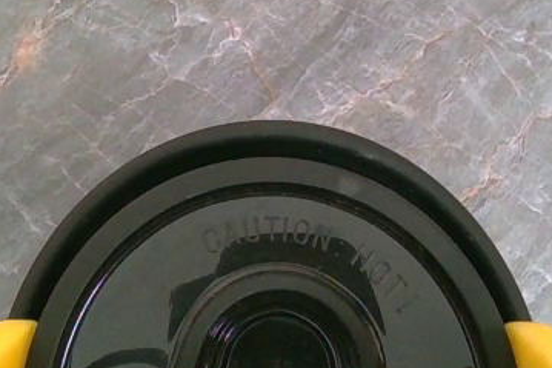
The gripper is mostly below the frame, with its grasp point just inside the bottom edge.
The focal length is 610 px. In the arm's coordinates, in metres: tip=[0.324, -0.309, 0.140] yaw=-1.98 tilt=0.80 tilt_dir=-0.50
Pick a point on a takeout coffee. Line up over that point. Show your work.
Takeout coffee: pixel (269, 342)
Spot straight below the gripper: (269, 351)
Offset right in the picture ≈ 0.000 m
Offset up in the picture ≈ 0.001 m
Picture right, in the arm's axes = (cos(yaw), sin(yaw)) = (cos(-1.98), sin(-1.98)) = (-0.398, -0.917)
Picture up, in the arm's axes = (-sin(yaw), cos(yaw)) = (0.917, -0.398)
Move = offset right · picture right + offset up · picture up = 0.000 · (-0.398, -0.917) + 0.001 · (0.917, -0.398) = (0.001, 0.000) m
New position = tip + move = (0.324, -0.309) + (0.001, 0.000) = (0.325, -0.309) m
Length of the move = √(0.001² + 0.000²) = 0.001 m
Lined up before moving (within 0.02 m)? 0.001 < 0.02, so yes
